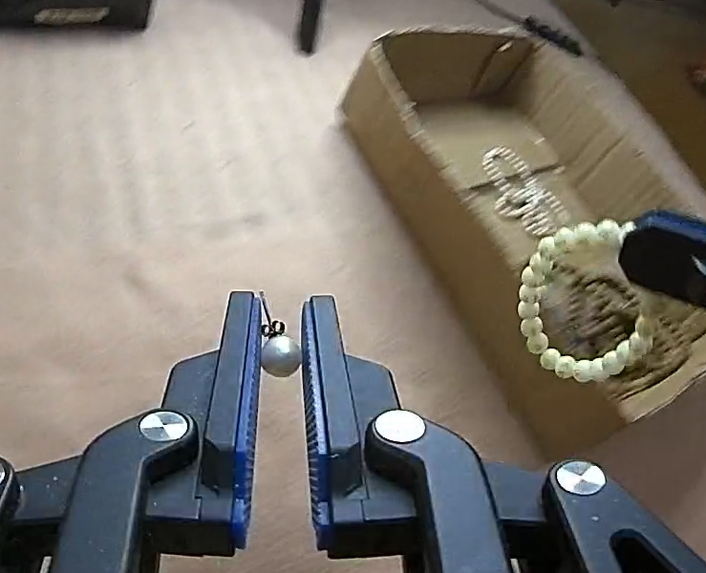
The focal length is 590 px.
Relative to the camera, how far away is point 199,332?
0.865 ft

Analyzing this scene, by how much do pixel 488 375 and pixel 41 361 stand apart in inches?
8.63

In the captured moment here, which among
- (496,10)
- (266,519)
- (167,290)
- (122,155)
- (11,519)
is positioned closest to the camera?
(11,519)

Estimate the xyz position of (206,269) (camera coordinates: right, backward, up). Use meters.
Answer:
(-0.071, -0.282, 0.007)

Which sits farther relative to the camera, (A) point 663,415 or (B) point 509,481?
(A) point 663,415

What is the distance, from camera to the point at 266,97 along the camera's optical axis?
363 millimetres

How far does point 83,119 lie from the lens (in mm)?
301

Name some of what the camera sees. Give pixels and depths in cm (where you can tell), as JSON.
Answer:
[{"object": "pearl earring", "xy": [279, 354], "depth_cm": 12.0}, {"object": "cardboard box", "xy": [425, 172], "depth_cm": 30.2}, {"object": "bracelet", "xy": [582, 313]}]

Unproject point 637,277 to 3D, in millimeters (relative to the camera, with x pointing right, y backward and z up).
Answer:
(75, -144, -1)

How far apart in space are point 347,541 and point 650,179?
0.37m

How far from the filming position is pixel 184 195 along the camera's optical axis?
0.30 m

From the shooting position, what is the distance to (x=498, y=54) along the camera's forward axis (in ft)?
1.32

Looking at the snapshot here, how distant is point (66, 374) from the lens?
9.03 inches

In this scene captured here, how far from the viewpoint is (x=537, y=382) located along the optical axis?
28.0 cm

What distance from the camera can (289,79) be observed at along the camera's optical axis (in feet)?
1.26

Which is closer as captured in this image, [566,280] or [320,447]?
[320,447]

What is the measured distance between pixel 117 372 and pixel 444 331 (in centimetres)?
16.7

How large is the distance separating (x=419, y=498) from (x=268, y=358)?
52mm
